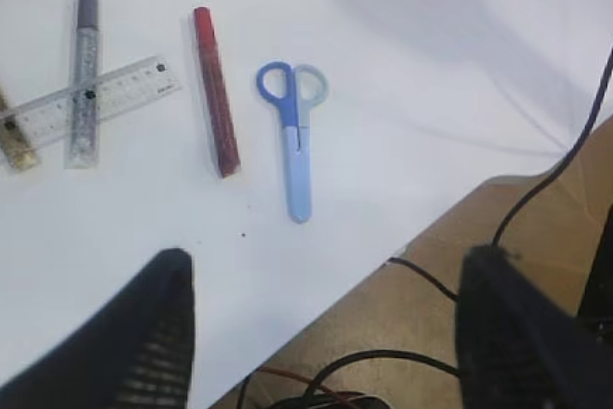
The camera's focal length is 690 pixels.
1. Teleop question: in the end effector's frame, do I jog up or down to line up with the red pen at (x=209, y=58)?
Down.
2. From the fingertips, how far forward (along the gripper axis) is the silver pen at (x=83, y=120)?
Approximately 29.2 centimetres.
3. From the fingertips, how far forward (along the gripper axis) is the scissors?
Approximately 35.7 centimetres.
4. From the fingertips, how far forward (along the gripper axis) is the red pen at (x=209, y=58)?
Approximately 36.0 centimetres.
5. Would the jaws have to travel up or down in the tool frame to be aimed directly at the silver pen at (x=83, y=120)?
Down.
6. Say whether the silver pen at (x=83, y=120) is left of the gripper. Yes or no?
Yes.
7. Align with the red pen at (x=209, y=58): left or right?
Left.
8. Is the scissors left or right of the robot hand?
Left.
